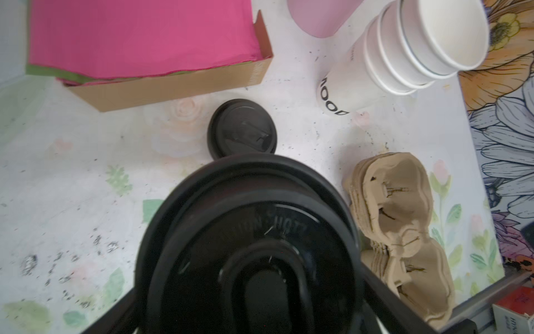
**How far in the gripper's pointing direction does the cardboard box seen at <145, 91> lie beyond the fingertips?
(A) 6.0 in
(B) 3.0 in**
A

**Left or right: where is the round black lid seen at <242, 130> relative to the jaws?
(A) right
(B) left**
B

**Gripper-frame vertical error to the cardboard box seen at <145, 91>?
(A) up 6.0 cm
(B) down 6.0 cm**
A

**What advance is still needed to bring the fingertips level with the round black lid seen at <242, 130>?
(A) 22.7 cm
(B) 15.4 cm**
B

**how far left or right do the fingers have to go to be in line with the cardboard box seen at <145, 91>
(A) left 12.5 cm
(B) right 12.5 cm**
A

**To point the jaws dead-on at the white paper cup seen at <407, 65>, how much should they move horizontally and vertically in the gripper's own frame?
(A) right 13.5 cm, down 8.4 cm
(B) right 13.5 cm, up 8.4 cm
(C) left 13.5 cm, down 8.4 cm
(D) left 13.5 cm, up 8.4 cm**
B

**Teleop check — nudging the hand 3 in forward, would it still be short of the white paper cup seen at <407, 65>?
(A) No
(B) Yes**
B

